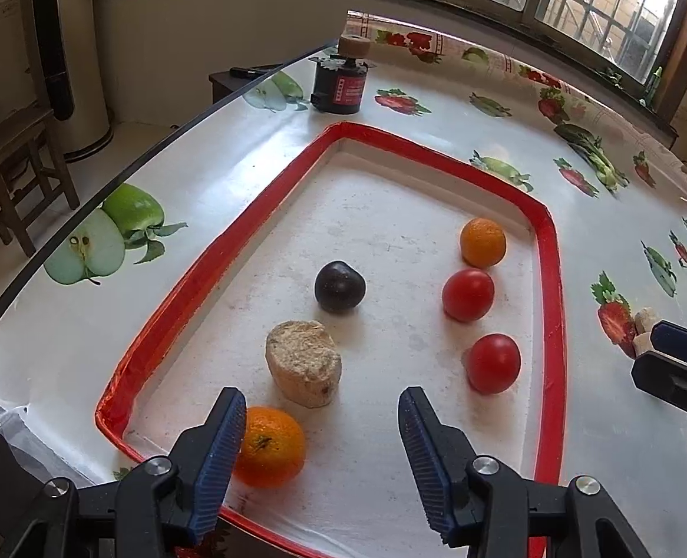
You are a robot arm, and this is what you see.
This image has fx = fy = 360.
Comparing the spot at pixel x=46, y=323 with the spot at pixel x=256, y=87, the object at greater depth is the spot at pixel x=256, y=87.
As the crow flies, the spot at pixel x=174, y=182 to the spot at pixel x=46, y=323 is 138 millimetres.
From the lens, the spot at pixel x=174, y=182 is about 244 millimetres away.
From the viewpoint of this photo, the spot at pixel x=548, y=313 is 218 millimetres away.
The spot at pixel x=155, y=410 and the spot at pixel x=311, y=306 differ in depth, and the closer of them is the spot at pixel x=155, y=410.
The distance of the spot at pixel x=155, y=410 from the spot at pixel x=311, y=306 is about 103 millimetres.
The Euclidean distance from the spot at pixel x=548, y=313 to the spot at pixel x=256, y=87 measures 352 millimetres.
